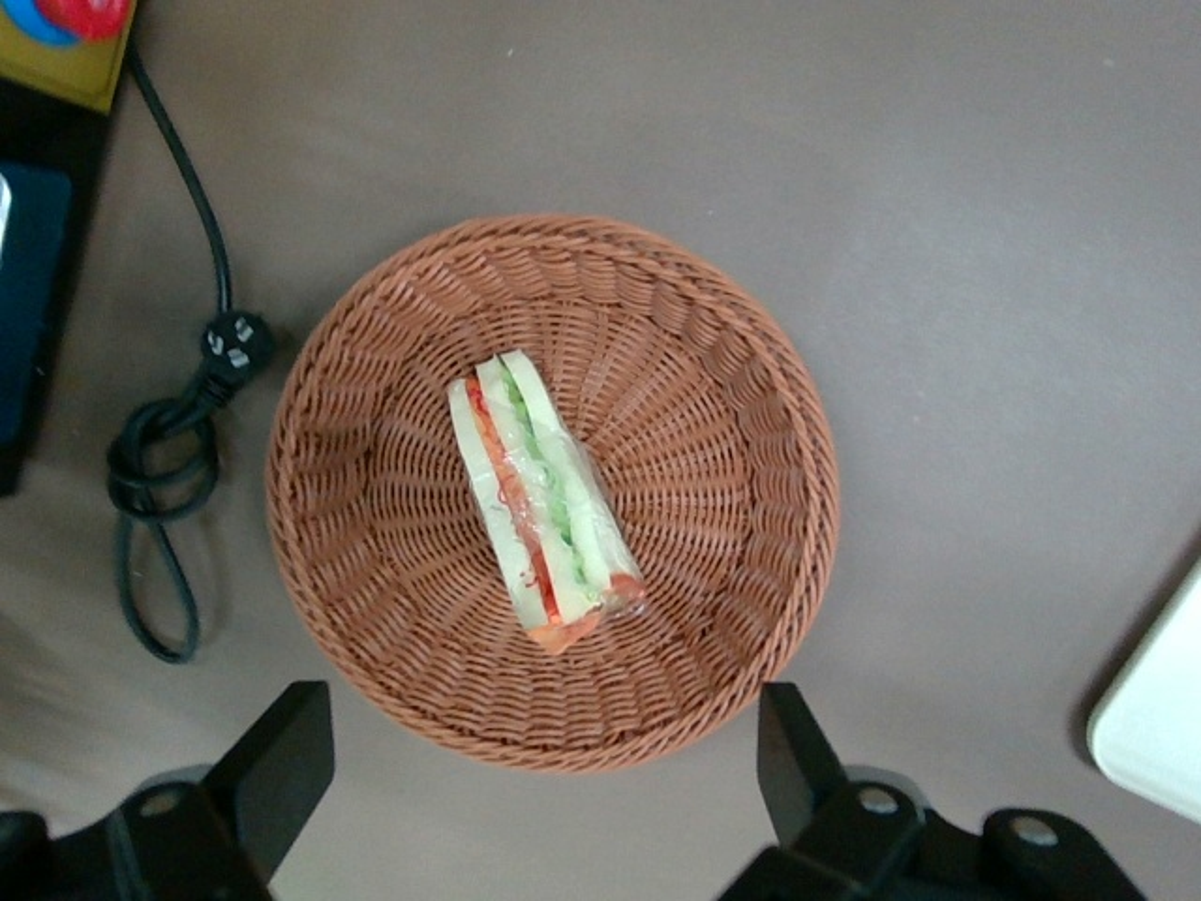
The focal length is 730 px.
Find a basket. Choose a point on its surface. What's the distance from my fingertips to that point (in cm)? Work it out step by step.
Where the fingertips would meet: at (551, 693), depth ≈ 16.3 cm
Basket: at (725, 376), depth ≈ 38.1 cm
Forward = object depth − fingertip depth = 38.1 − 16.3 = 21.8 cm
Right of the fingertips ≈ 7.5 cm
Down from the fingertips ≈ -9.6 cm
Distance = √(forward² + right² + down²) = √(21.8² + 7.5² + (-9.6)²) = 25.0 cm
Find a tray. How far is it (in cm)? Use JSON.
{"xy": [1158, 721], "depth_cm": 42.3}
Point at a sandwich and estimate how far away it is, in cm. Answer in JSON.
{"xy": [539, 500], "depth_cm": 32.6}
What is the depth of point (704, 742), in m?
0.450
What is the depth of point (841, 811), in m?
0.103
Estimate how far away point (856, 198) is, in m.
0.379
